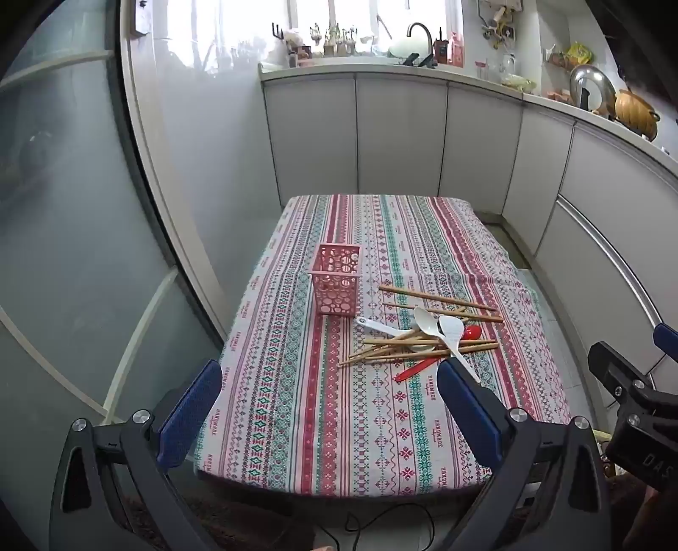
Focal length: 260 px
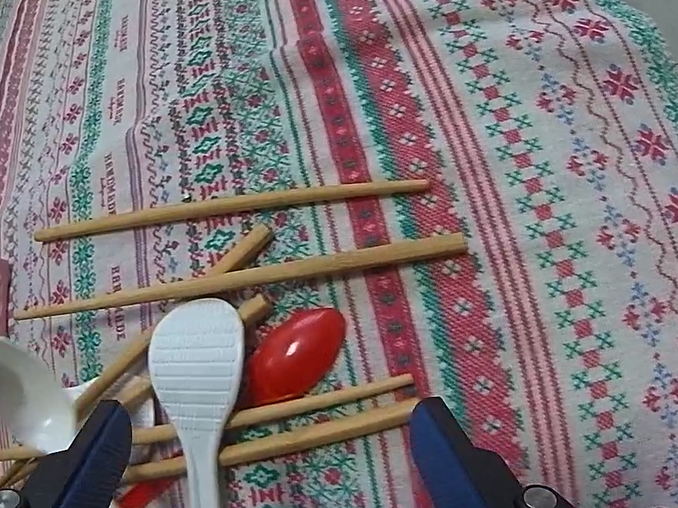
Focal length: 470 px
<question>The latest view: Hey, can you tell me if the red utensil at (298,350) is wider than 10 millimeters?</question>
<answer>yes</answer>
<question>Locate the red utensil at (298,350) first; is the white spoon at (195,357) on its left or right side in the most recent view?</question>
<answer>left</answer>
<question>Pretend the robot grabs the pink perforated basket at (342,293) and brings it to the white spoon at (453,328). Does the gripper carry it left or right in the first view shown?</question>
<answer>right</answer>
